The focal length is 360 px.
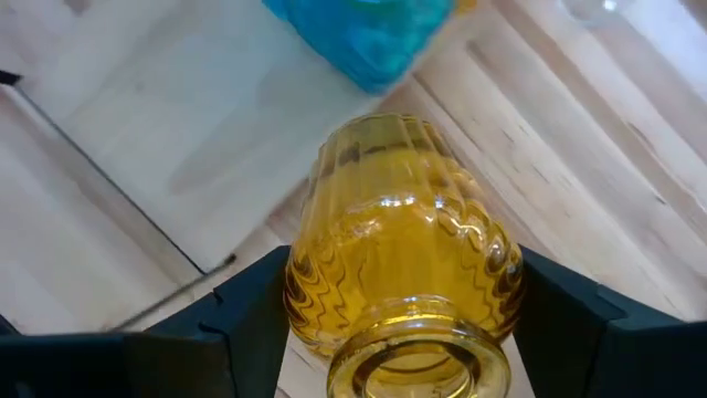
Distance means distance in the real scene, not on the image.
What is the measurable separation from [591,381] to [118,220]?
0.348 meters

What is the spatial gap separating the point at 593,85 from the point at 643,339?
0.311 metres

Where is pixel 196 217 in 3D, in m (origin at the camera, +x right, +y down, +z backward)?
(-0.121, 0.013, -0.261)

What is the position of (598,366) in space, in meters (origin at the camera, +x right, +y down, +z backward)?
(0.044, 0.031, -0.066)

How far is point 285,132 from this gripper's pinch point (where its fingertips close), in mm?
176

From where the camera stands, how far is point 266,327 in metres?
0.084

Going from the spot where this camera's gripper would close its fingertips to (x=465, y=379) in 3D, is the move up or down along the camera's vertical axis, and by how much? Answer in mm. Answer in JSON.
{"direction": "down", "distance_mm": 22}

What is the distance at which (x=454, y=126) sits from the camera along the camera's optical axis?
303 mm

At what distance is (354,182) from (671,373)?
0.065 metres

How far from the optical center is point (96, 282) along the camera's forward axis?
0.308 meters

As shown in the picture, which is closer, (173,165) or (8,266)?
(173,165)

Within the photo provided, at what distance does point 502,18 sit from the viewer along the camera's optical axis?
0.299 meters

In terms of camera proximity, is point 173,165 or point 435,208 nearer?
point 435,208

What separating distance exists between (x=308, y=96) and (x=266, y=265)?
0.626 feet

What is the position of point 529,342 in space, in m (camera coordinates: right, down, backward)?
(0.042, 0.035, -0.088)

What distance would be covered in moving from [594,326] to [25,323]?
424 millimetres

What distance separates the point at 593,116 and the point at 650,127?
0.049 meters

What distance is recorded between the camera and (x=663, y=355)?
0.054m

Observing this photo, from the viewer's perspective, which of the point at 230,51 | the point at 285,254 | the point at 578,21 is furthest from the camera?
the point at 578,21

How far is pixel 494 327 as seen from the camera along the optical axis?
8.2cm

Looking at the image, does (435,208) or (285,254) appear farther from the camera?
(285,254)

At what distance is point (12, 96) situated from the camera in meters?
0.302

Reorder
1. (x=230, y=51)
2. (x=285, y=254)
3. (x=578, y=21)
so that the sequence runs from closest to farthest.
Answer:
1. (x=285, y=254)
2. (x=230, y=51)
3. (x=578, y=21)

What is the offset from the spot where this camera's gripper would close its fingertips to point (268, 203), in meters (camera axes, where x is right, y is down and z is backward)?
(-0.078, -0.015, -0.151)

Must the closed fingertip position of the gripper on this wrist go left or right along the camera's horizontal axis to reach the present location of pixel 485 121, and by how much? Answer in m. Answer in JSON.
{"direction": "right", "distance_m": 0.094}

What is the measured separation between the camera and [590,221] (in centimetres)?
30.6

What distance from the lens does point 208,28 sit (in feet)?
0.839
